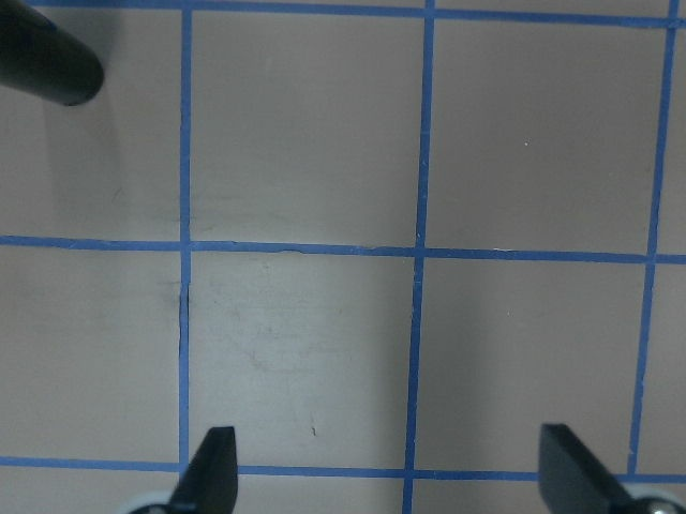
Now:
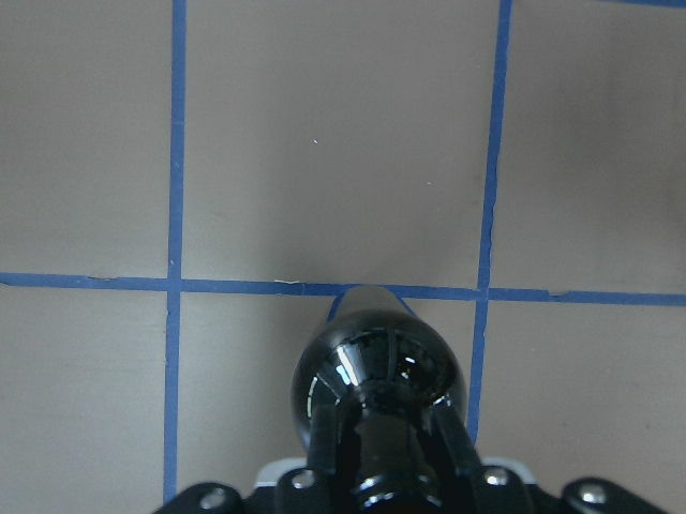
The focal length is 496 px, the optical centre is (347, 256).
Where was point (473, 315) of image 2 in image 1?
[643, 275]
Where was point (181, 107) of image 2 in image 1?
[429, 121]
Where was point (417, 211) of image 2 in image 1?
[602, 195]
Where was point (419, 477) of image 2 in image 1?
moved
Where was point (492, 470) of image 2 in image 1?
on the gripper
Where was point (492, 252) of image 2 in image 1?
[659, 226]
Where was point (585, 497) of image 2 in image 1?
on the gripper
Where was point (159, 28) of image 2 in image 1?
[415, 64]
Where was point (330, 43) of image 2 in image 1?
[539, 71]
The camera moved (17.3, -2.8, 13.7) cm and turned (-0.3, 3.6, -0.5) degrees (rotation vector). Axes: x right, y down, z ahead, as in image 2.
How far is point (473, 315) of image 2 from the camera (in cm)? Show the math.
In image 1: (643, 275)
Lens distortion: small
With the camera's turn undone = (643, 275) rotated by (0.3, -3.6, 0.5) degrees = (602, 274)
Disparity in x = 602 - 473 = 129 px
Pixels from centre = 602 - 347 = 255 px
Depth = (focal length × move right - pixels from centre × move ahead) / disparity = (496 × 17.3 - 255 × 13.7) / 129 = (8580.8 - 3493.5) / 129 = 5087.3 / 129 = 39.4 cm
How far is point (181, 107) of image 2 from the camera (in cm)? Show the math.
In image 1: (429, 121)
Lens distortion: small
With the camera's turn undone = (429, 121) rotated by (0.3, -3.6, 0.5) degrees = (399, 120)
Disparity in x = 399 - 181 = 218 px
Pixels from centre = 399 - 347 = 52 px
Depth = (focal length × move right - pixels from centre × move ahead) / disparity = (496 × 17.3 - 52 × 13.7) / 218 = (8580.8 - 712.4) / 218 = 7868.4 / 218 = 36.1 cm
